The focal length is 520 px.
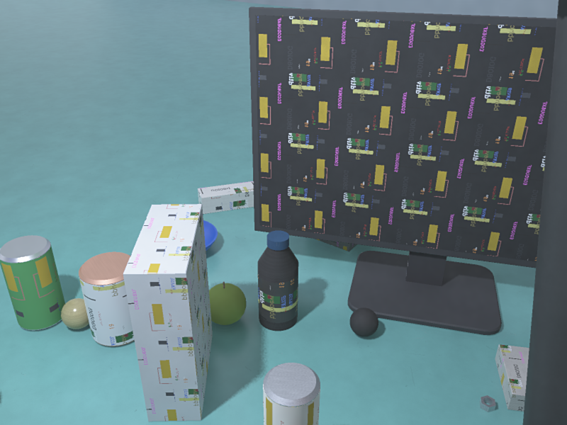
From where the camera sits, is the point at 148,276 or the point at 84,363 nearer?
the point at 148,276

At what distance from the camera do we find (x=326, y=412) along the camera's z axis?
2.024 ft

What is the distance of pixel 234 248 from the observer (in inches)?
36.76

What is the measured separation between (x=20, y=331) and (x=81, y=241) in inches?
9.45

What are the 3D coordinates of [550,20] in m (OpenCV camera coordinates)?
(0.309, -0.222, 0.608)

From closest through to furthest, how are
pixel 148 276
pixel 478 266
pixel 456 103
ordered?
pixel 148 276 < pixel 456 103 < pixel 478 266

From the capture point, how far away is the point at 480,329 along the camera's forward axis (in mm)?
733

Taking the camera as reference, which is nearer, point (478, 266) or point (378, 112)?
point (378, 112)

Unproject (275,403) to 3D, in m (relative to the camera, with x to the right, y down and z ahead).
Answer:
(-0.007, 0.170, 0.467)

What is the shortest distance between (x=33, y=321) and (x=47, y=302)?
0.114 feet

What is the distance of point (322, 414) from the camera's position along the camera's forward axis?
0.615 meters

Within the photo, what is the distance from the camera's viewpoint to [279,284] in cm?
70.3

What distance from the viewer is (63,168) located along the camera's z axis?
1242 millimetres

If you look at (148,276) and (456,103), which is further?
(456,103)

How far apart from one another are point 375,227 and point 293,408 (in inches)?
15.00

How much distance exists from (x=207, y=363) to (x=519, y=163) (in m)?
0.484

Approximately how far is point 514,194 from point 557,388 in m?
0.396

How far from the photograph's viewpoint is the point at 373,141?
2.387 ft

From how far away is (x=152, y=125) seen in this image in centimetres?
151.2

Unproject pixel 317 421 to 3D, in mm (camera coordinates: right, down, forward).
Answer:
(33, 198, 497)

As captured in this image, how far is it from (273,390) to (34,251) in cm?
40.8

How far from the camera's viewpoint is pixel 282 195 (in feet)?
2.636

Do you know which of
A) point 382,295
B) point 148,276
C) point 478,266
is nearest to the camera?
point 148,276
